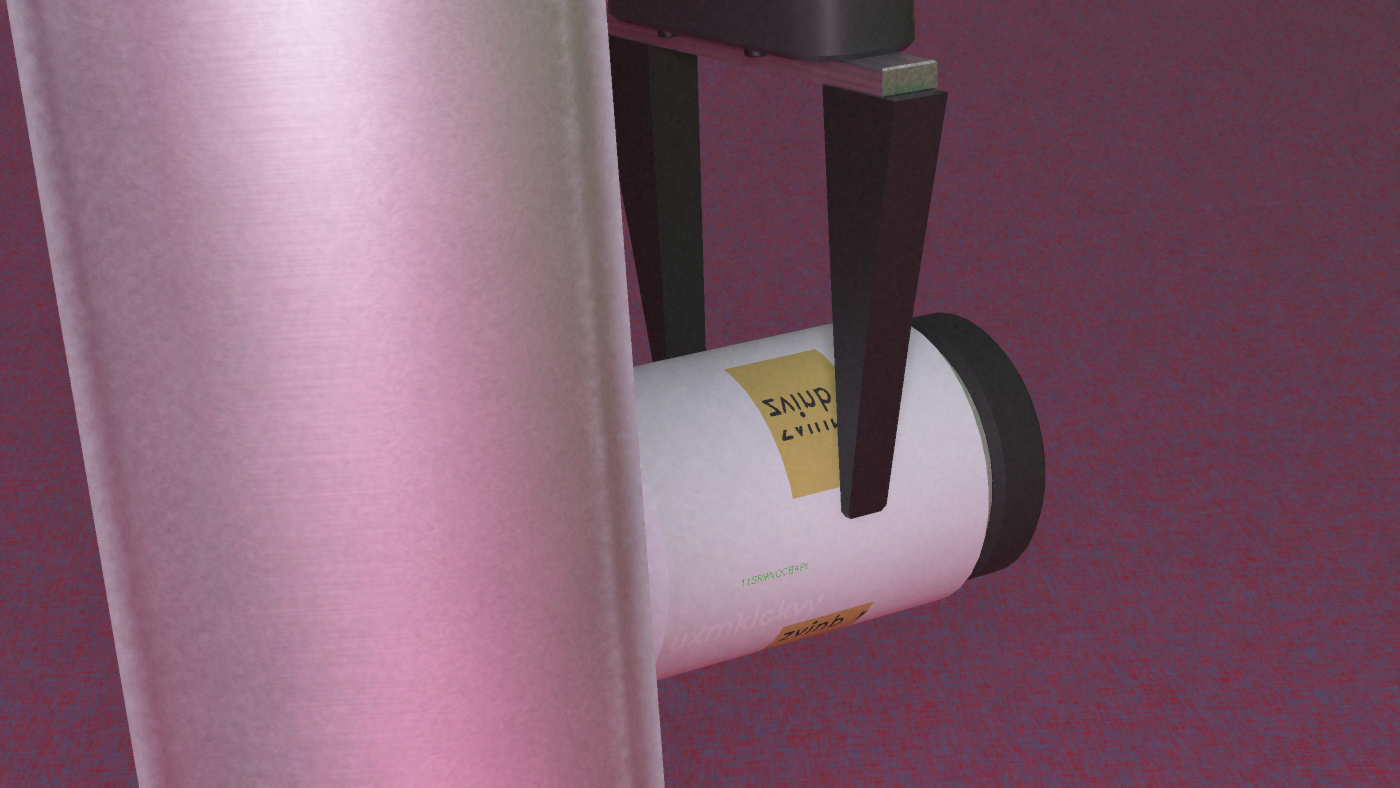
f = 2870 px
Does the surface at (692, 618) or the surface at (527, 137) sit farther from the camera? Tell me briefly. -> The surface at (692, 618).
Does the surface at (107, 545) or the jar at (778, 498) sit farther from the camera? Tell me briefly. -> The jar at (778, 498).
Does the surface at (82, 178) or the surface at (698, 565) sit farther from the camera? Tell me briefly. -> The surface at (698, 565).
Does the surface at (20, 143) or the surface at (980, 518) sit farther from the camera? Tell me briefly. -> The surface at (20, 143).
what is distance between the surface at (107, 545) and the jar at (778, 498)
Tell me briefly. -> Straight line: 33.2 cm.
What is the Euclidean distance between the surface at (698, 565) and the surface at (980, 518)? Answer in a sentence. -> The distance is about 7.4 cm.
